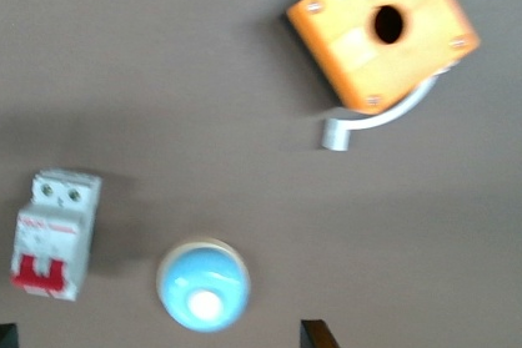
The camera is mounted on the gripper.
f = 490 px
By how much should the gripper move forward to bring its tips level with the blue cap?

15.3 cm.

Give the lateral move that would center the gripper on the blue cap.

2.1 cm right.

